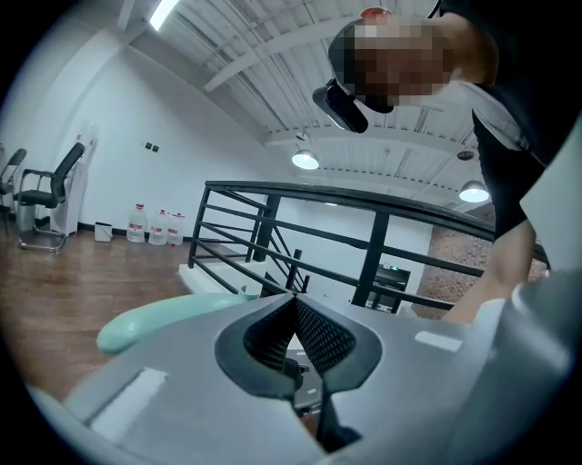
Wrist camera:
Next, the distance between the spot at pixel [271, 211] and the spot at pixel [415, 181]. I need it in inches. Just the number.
164.7
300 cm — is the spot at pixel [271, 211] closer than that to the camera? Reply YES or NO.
YES
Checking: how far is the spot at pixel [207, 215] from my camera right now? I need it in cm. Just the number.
245.8
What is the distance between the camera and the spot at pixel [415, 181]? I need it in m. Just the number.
3.090
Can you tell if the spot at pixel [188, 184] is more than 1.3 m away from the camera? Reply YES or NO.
YES
